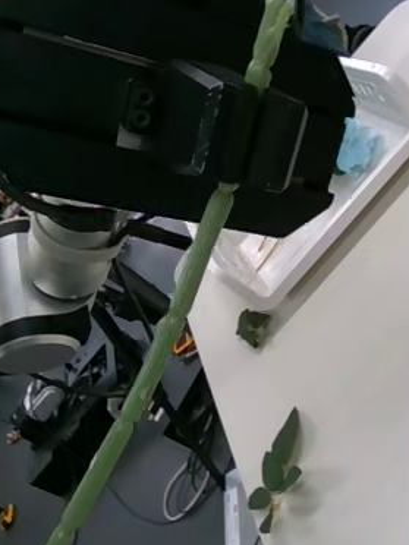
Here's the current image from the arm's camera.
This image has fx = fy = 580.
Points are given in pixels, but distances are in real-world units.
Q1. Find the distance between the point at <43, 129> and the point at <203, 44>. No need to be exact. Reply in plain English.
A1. Estimated: 5 centimetres.

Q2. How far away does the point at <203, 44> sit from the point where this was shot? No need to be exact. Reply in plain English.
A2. Somewhere near 17 centimetres.

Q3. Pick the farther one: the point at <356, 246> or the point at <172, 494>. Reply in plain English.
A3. That would be the point at <172, 494>.

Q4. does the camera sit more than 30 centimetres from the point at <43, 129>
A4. no

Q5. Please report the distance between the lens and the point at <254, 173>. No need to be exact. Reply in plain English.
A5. It's roughly 15 centimetres from the lens.

